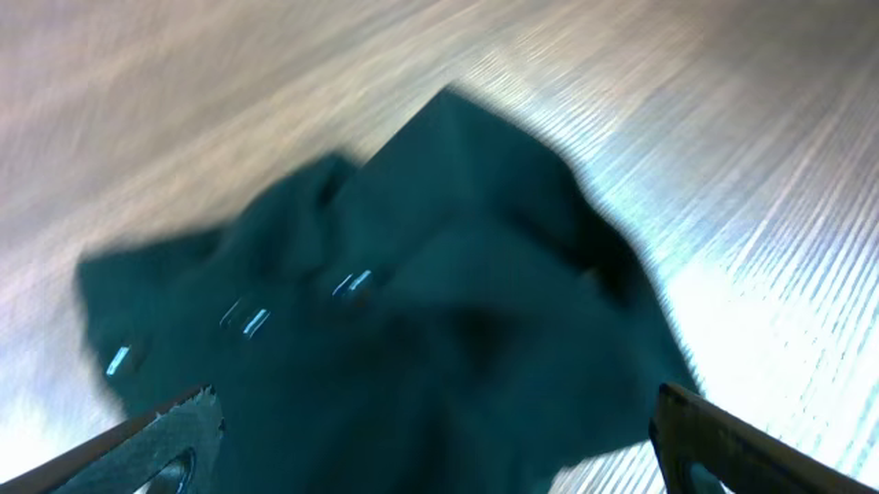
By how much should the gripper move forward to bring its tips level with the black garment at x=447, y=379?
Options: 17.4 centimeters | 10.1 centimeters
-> 10.1 centimeters
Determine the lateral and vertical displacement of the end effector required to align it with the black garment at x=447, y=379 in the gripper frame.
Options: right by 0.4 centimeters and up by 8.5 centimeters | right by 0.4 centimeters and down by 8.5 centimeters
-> right by 0.4 centimeters and down by 8.5 centimeters
